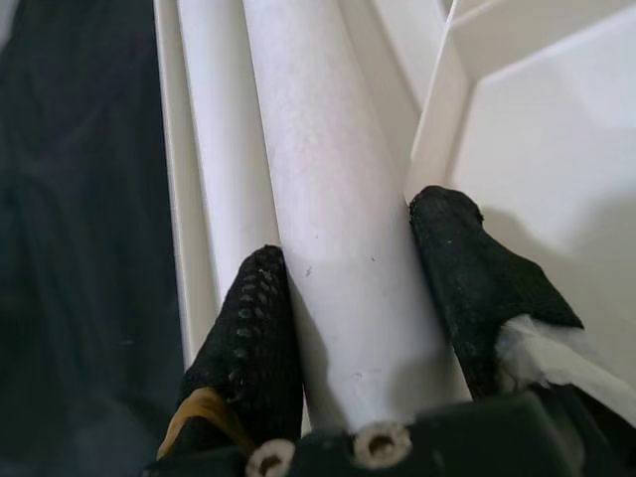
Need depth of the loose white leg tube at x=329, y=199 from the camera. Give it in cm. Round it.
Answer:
about 9 centimetres
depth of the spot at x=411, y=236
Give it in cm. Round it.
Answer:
about 9 centimetres
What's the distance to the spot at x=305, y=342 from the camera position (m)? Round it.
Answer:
about 0.08 metres
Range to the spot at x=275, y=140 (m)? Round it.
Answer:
about 0.11 metres
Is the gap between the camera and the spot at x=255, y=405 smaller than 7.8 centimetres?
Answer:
yes
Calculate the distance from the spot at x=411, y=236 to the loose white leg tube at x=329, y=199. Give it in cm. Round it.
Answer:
about 2 centimetres
